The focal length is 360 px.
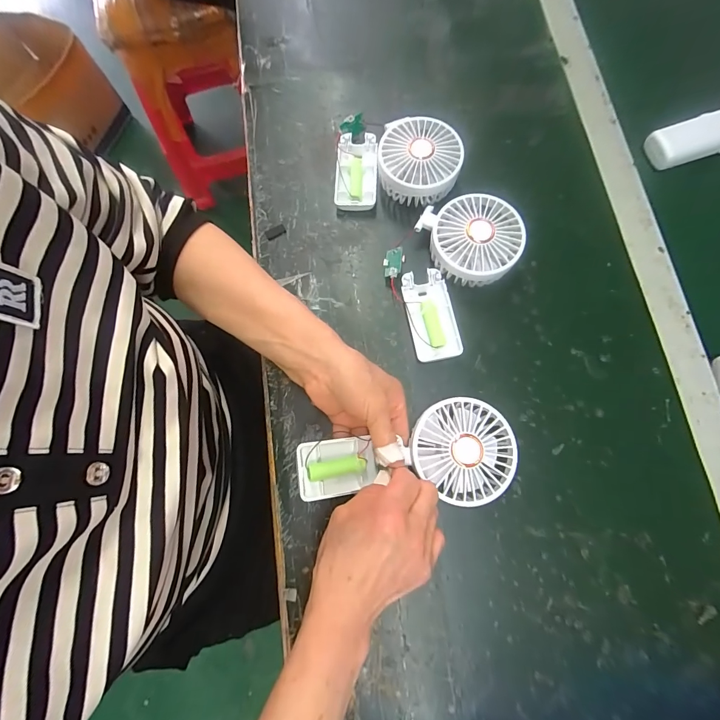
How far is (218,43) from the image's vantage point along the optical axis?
2.746 feet

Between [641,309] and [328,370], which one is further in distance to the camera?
[641,309]

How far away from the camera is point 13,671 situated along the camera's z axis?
0.152 m

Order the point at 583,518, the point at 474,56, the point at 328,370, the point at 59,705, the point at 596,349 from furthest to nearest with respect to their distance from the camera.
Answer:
the point at 474,56, the point at 596,349, the point at 583,518, the point at 328,370, the point at 59,705

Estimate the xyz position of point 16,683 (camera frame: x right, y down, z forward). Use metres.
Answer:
(-0.144, 0.136, 0.151)

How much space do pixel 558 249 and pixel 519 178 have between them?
95 millimetres

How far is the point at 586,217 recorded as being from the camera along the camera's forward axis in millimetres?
398

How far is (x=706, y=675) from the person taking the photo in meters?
0.300

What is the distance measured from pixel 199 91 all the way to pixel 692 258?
1519 mm

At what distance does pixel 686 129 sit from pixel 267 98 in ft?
1.625

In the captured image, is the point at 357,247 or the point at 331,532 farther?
the point at 357,247

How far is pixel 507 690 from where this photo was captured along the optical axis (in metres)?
0.296

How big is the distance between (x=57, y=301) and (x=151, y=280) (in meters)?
0.115

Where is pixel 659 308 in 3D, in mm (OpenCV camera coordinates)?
(308, -53, 370)

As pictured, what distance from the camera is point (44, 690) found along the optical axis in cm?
15.6

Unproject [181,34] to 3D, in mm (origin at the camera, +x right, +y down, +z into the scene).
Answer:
(-412, -752, 832)

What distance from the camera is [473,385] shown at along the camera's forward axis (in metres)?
0.350

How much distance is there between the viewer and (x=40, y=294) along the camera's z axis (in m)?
0.184

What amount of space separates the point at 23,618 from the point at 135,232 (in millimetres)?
238

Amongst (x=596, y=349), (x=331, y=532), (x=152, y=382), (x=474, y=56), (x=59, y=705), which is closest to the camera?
(x=59, y=705)

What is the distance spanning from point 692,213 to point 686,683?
51.5cm

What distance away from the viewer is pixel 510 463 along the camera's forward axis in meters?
0.299
